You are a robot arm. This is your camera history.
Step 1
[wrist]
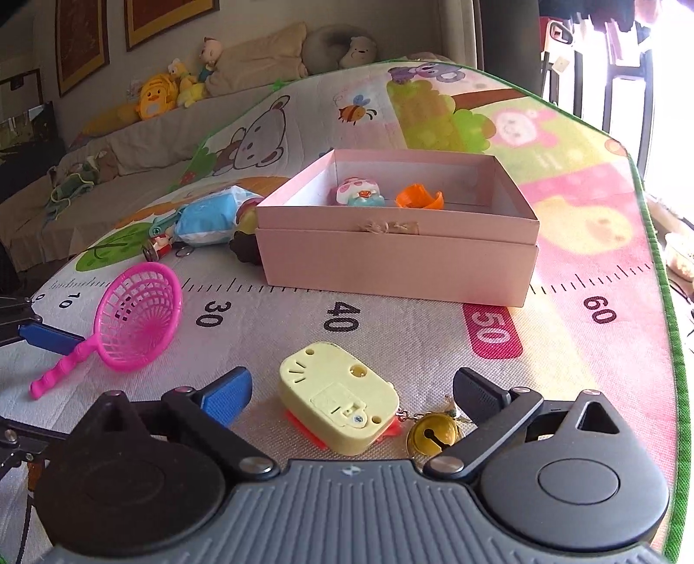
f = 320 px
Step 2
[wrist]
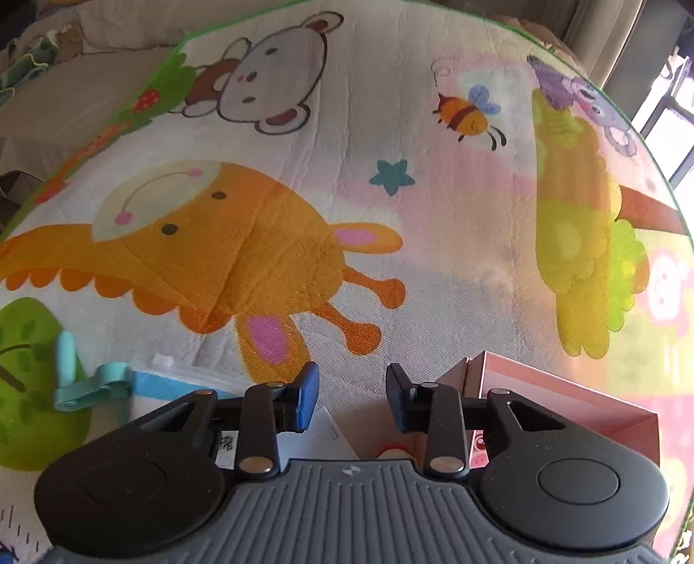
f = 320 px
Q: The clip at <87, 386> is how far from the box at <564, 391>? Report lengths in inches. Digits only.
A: 11.7
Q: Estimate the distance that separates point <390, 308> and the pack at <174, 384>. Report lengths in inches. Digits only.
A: 6.5
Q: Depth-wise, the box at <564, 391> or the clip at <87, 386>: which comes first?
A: clip
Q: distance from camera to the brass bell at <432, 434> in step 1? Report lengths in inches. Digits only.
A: 5.4
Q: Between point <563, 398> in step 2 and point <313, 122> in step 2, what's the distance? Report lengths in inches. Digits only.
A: 15.2
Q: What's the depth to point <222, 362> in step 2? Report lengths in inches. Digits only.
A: 7.6
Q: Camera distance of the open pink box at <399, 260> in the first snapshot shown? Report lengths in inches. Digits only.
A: 8.6
